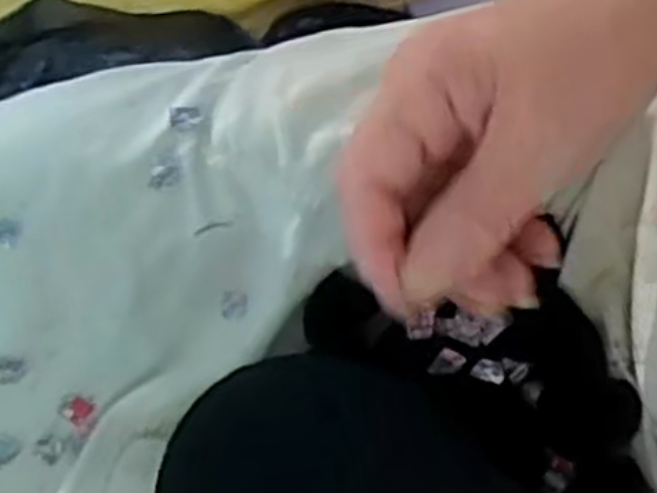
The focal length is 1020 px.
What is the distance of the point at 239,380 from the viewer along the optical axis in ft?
1.122

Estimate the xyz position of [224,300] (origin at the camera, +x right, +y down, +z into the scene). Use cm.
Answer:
(-4.2, 2.2, 41.4)

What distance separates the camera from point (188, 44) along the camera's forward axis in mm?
526

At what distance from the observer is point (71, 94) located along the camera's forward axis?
0.432 m

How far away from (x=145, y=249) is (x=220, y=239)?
0.030 meters

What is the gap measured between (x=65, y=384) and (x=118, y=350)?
26 mm

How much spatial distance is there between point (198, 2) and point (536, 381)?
1.159 feet

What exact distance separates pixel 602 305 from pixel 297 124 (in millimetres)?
138

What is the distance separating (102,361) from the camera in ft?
1.360

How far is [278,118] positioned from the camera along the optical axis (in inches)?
15.58

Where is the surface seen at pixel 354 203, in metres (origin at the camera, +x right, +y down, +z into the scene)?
(0.007, -0.013, 0.297)

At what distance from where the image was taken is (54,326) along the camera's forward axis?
15.97 inches

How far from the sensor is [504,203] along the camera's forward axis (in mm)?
298

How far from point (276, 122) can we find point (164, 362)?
0.110m

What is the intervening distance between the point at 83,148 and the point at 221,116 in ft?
0.184

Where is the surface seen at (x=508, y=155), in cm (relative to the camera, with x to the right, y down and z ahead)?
(5.2, -2.6, 29.4)

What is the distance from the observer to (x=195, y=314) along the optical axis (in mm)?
414

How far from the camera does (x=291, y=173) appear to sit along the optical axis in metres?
0.392
